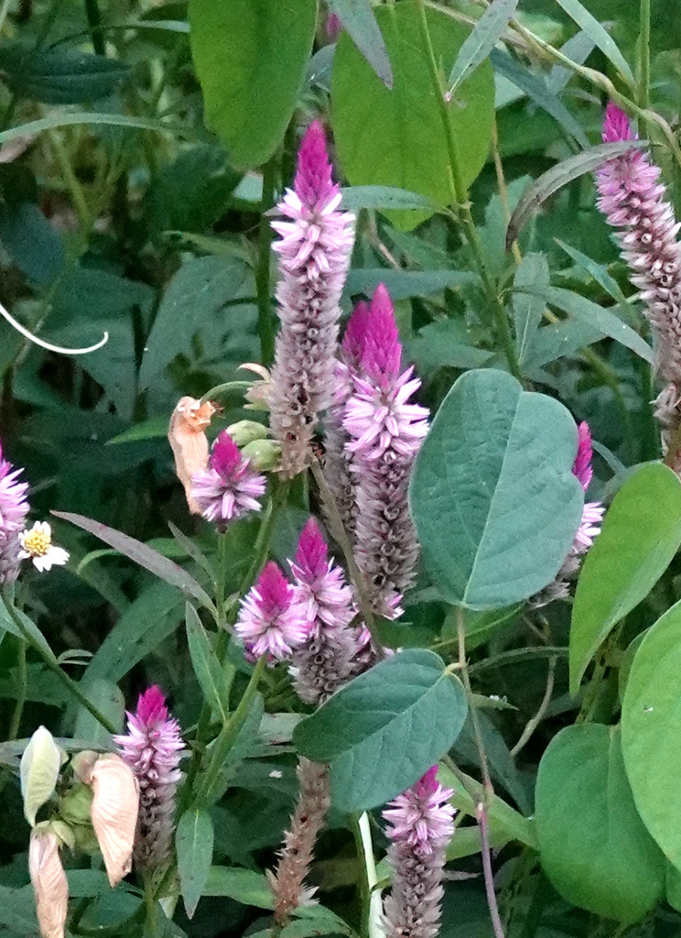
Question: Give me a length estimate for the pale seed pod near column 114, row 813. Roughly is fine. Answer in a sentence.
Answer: The estimate for the length of the pale seed pod near column 114, row 813 is 3 centimetres.

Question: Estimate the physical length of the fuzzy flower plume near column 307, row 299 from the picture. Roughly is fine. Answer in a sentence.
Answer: At full length, the fuzzy flower plume near column 307, row 299 measures close to 8 centimetres.

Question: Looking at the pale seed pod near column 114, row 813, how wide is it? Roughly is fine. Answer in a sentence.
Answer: To grasp the pale seed pod near column 114, row 813, the gripper must open about 1 centimetre.

